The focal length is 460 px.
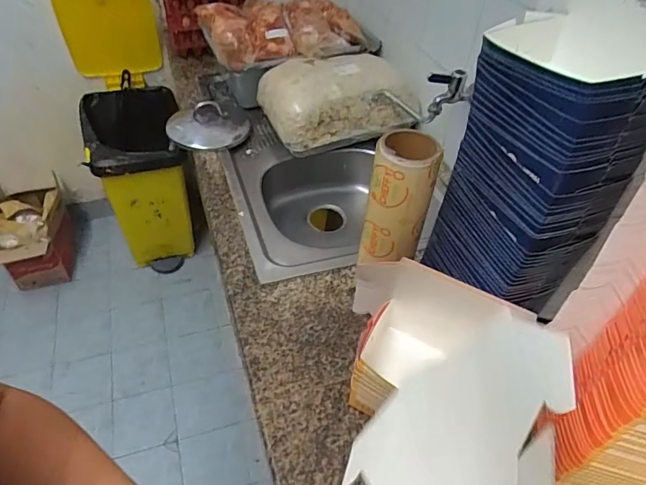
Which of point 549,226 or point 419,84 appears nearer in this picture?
point 549,226

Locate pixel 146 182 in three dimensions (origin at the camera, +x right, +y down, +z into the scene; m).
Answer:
(-0.650, -0.222, 1.663)

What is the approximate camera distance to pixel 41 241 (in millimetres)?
1722

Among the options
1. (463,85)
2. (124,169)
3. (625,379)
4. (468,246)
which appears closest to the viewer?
(625,379)

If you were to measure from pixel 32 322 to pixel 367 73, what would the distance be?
1522 millimetres

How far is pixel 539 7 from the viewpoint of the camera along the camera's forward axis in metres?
0.59

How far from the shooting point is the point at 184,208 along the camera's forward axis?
1753 mm

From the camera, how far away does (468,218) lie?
0.69m

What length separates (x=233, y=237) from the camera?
94.2 centimetres

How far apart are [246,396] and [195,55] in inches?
44.29

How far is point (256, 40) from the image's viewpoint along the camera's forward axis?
120.2 cm

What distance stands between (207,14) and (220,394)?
1.19 metres

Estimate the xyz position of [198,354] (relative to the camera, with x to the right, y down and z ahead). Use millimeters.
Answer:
(-458, 414, 1665)

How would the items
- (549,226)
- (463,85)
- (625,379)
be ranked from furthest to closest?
(463,85)
(549,226)
(625,379)

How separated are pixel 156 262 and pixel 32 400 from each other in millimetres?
1626

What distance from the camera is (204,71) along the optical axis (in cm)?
141.7

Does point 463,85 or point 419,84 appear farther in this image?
point 419,84

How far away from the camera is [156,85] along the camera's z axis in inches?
66.79

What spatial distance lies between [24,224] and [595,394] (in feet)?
6.36

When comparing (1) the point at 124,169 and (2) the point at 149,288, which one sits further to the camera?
(2) the point at 149,288

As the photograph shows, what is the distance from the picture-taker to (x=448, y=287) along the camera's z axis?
1.914ft

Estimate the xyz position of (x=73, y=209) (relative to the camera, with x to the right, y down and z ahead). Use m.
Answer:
(-1.151, -0.151, 2.073)

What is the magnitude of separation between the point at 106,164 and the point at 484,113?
1273 millimetres
